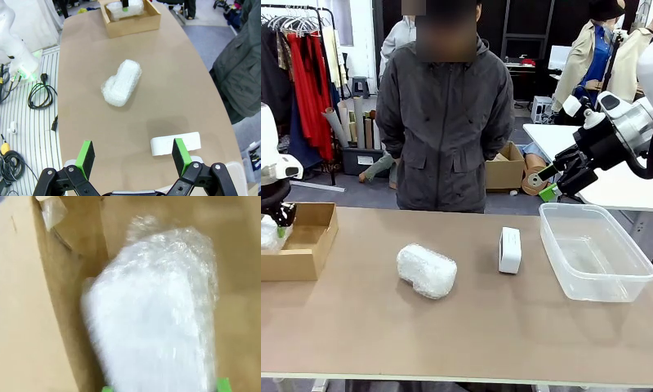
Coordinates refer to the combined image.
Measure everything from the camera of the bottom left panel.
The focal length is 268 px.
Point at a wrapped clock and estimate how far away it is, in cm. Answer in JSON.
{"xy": [154, 362], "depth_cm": 12.4}
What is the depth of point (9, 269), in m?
0.134
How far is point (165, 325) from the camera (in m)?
0.118
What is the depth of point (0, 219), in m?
0.127
